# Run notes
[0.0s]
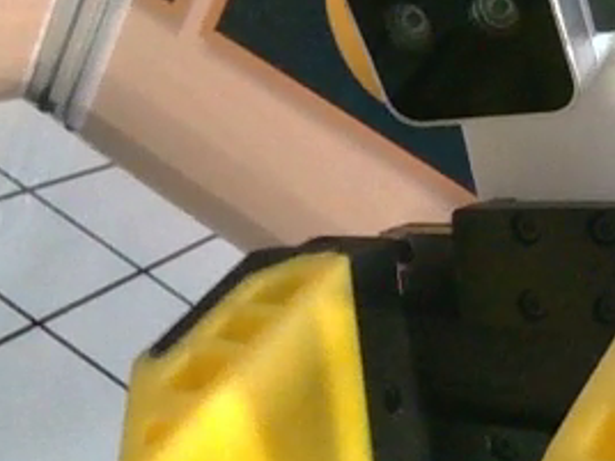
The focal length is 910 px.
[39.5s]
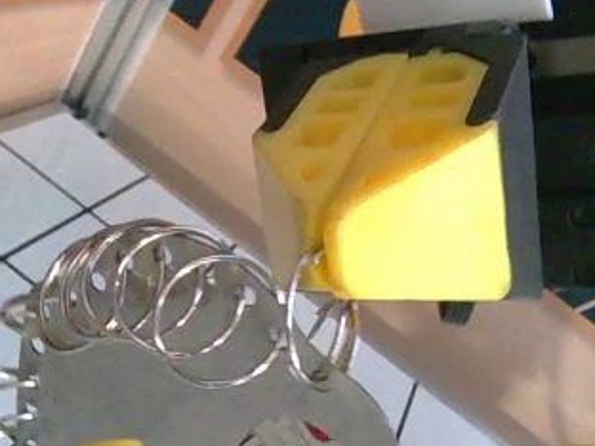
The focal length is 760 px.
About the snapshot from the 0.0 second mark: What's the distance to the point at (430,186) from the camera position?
Its depth is about 724 millimetres.
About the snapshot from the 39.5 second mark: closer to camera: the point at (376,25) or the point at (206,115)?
Pretty sure it's the point at (376,25).
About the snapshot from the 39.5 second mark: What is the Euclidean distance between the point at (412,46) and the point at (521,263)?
Somewhere around 65 millimetres.
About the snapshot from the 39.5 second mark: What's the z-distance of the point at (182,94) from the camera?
Its depth is about 738 millimetres.
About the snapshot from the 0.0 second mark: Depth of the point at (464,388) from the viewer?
185 millimetres.
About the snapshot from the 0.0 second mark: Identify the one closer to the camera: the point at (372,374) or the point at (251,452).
The nearer one is the point at (251,452).
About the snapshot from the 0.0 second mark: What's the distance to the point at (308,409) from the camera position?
Roughly 162 millimetres from the viewpoint.
